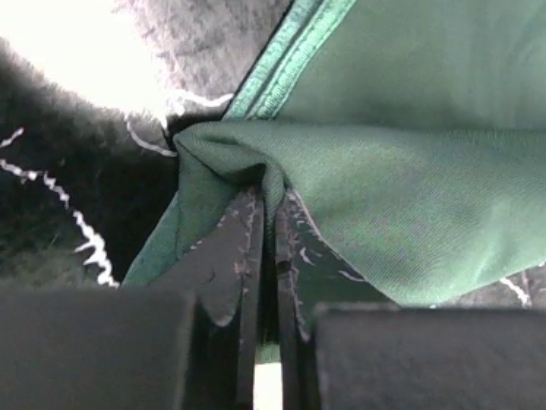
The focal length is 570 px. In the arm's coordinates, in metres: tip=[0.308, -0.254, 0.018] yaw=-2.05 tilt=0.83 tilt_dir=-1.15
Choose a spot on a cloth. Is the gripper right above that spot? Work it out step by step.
Cloth: pixel (447, 91)
Spot straight below the gripper: (274, 200)
Error right in the picture ≈ 0.072 m
Error up in the picture ≈ 0.022 m
Picture right, in the arm's axes = (cos(yaw), sin(yaw)) = (cos(-2.05), sin(-2.05)) = (-0.461, -0.887)
Picture up, in the arm's axes = (-sin(yaw), cos(yaw)) = (0.887, -0.461)
Move = error right × picture right + error up × picture up = 0.072 × (-0.461, -0.887) + 0.022 × (0.887, -0.461) = (-0.014, -0.074) m
New position = tip + move = (0.308, -0.254) + (-0.014, -0.074) = (0.294, -0.328) m
Length of the move = √((-0.014)² + (-0.074)²) = 0.075 m
Lined up (within 0.02 m)? 0.075 ≥ 0.02, so no
